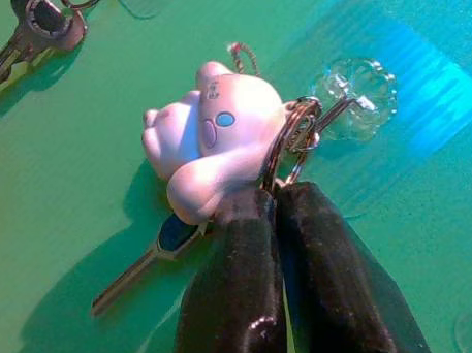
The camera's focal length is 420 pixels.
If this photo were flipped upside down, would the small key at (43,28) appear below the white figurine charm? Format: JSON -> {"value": "yes"}
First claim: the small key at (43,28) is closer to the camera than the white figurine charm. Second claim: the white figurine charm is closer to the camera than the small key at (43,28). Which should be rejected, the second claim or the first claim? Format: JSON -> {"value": "the first claim"}
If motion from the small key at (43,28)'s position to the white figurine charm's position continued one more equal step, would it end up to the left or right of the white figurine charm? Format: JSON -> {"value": "right"}
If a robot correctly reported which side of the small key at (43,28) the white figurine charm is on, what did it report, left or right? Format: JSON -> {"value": "right"}
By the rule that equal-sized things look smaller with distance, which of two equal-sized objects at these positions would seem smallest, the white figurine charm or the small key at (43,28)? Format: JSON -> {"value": "the small key"}
